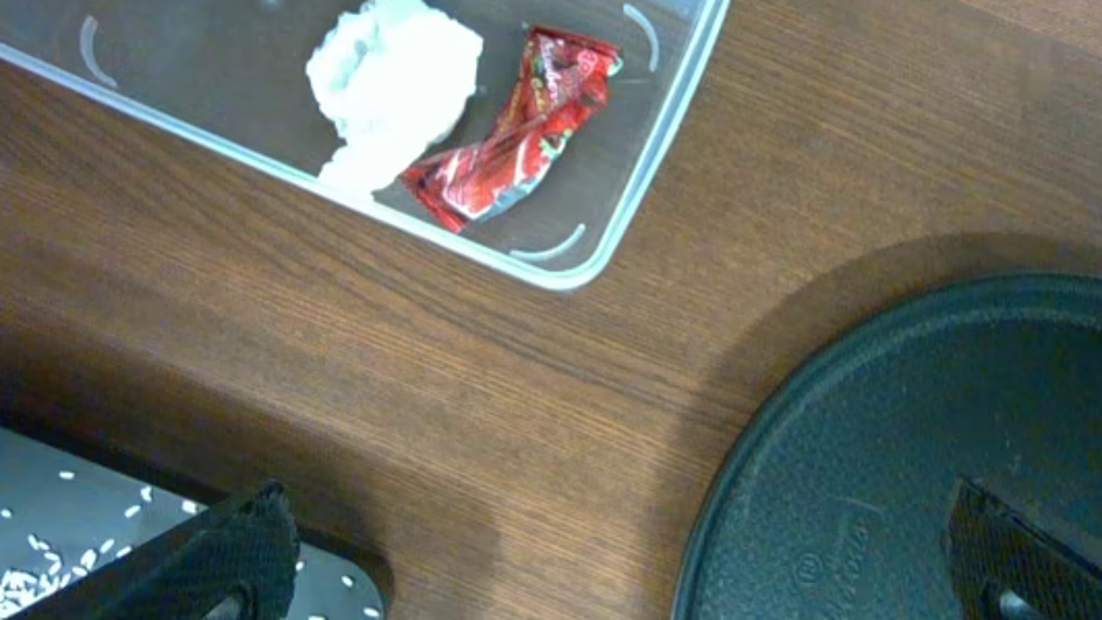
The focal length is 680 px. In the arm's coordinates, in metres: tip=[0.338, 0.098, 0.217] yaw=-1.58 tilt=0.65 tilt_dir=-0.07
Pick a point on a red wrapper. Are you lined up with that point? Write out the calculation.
Red wrapper: at (469, 181)
Where the gripper would land if lowered vertically: (600, 441)
Offset right in the picture ≈ -0.060 m
Offset up in the picture ≈ 0.112 m
Picture right, in the arm's axes = (cos(yaw), sin(yaw)) = (cos(-1.58), sin(-1.58)) = (-0.009, -1.000)
Picture up, in the arm's axes = (-sin(yaw), cos(yaw)) = (1.000, -0.009)
Move = offset right × picture right + offset up × picture up = -0.060 × (-0.009, -1.000) + 0.112 × (1.000, -0.009) = (0.113, 0.059) m
New position = tip + move = (0.338, 0.098) + (0.113, 0.059) = (0.451, 0.157) m
Length of the move = √(0.113² + 0.059²) = 0.127 m
Lined up (within 0.02 m)? 0.127 ≥ 0.02, so no
